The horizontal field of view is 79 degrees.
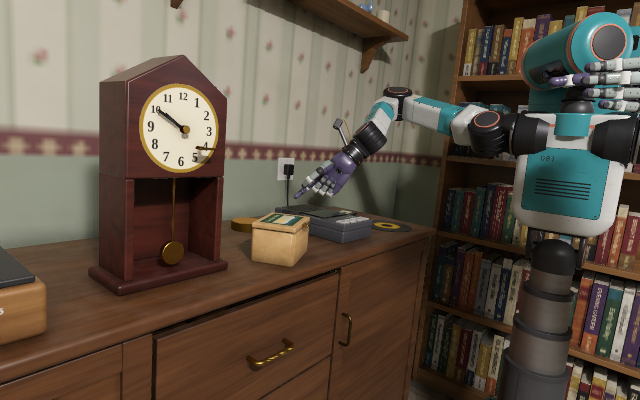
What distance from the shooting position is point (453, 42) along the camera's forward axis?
1.900m

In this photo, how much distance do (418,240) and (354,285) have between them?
1.245 ft

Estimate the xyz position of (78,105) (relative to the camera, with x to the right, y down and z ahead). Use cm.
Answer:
(-54.5, -21.3, 87.4)

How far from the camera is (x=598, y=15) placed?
80.0cm

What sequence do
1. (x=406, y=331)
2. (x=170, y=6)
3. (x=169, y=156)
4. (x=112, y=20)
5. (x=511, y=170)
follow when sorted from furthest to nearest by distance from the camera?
(x=511, y=170), (x=406, y=331), (x=170, y=6), (x=112, y=20), (x=169, y=156)

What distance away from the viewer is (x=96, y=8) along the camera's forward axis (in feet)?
2.855

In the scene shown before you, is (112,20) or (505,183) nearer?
(112,20)

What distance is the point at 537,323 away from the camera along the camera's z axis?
101.5 cm

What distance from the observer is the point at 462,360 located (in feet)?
5.584

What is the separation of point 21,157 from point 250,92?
2.122ft

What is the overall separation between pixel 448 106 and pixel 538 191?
35.7cm

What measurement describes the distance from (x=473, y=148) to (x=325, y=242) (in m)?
0.492

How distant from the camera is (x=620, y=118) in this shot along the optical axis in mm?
855

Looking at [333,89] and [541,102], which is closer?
[541,102]

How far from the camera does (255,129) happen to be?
4.230 feet

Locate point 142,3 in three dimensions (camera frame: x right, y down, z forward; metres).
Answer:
(-0.433, -0.479, 0.945)

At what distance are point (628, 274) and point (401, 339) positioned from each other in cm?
79.3

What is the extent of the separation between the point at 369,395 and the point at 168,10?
1.257m

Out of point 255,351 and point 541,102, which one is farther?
point 541,102

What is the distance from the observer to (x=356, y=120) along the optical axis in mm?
1739

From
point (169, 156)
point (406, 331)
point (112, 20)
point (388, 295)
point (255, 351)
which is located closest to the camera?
point (169, 156)

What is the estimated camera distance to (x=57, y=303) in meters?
0.585

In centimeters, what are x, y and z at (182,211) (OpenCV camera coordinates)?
(-28.3, 2.4, 79.8)
